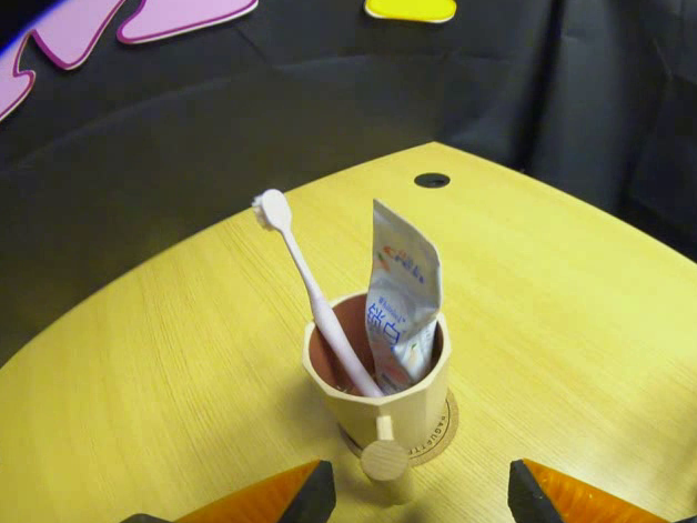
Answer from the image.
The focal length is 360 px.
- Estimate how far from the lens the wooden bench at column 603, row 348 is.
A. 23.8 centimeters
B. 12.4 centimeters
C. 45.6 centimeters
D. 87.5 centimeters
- A. 23.8 centimeters
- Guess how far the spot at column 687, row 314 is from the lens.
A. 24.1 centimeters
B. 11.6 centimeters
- A. 24.1 centimeters
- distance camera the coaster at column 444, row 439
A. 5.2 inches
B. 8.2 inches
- B. 8.2 inches
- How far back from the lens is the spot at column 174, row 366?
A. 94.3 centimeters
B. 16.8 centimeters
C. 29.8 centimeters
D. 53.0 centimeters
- C. 29.8 centimeters
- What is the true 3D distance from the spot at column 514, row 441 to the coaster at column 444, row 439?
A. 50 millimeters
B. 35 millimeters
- A. 50 millimeters
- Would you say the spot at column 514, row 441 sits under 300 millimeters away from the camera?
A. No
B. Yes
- B. Yes
